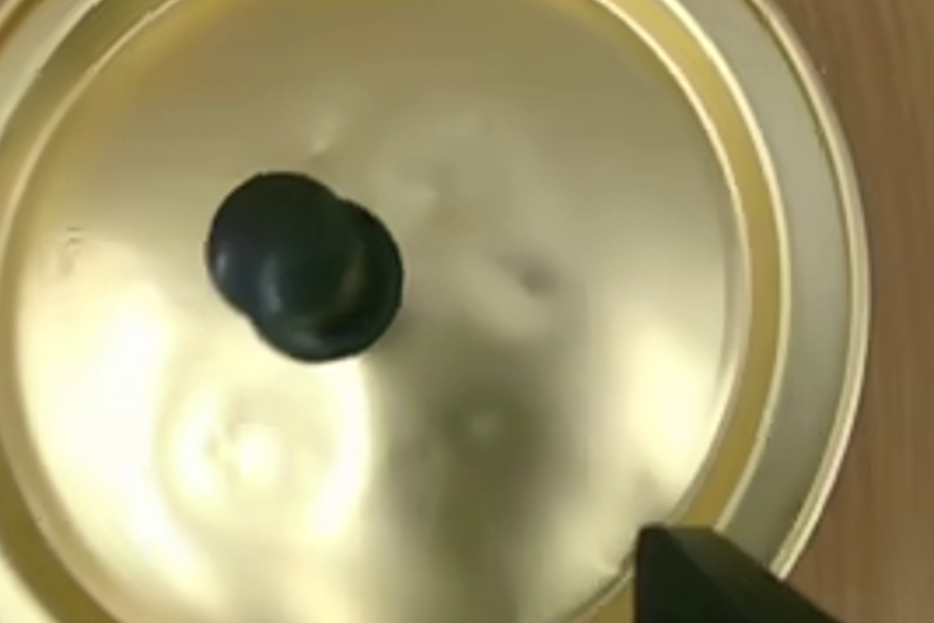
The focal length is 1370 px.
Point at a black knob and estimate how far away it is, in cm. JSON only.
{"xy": [299, 257], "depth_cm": 20.2}
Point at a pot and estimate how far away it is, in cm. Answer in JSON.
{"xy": [379, 232], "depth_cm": 21.7}
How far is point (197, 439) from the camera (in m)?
0.23
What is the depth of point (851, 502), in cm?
27.2
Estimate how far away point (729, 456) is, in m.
0.21
